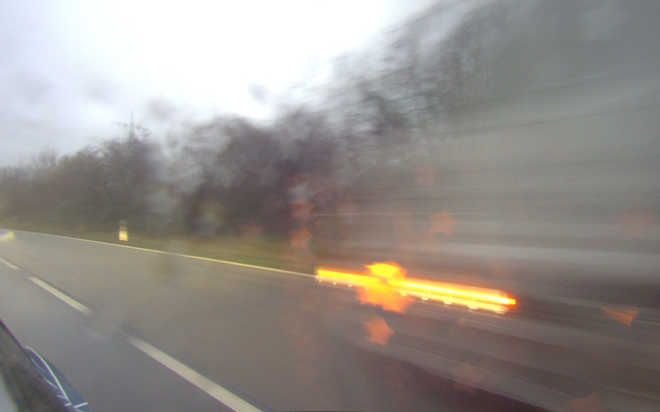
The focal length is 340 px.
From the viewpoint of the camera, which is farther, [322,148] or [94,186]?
[94,186]

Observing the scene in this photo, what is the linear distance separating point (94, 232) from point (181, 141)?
32.9 feet

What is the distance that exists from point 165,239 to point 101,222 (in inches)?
501

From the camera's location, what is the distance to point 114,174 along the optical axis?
104ft

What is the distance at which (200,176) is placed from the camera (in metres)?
22.0

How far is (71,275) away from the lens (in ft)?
27.9

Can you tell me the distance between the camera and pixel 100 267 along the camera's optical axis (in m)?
9.41

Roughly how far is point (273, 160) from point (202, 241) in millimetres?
5036

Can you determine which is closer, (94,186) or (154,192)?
(154,192)

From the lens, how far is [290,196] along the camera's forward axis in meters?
18.2

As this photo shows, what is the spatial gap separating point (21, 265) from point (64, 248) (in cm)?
532

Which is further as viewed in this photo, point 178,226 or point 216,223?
point 178,226

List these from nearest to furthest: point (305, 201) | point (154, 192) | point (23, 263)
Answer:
point (23, 263)
point (305, 201)
point (154, 192)

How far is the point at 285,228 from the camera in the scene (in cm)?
1465

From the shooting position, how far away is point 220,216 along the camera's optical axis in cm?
1925

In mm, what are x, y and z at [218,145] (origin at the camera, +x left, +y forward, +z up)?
(5691, 18402, 3116)

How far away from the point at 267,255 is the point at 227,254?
1361mm

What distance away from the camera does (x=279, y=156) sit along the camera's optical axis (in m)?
17.0

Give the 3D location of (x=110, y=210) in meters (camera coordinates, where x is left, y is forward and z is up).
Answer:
(16.96, 27.08, -0.48)

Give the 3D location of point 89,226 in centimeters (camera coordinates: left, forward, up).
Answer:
(1810, 2640, -161)

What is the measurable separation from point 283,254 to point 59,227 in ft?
107

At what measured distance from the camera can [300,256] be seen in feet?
37.3

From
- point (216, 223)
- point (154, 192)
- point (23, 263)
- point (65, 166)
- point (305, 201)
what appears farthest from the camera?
point (65, 166)
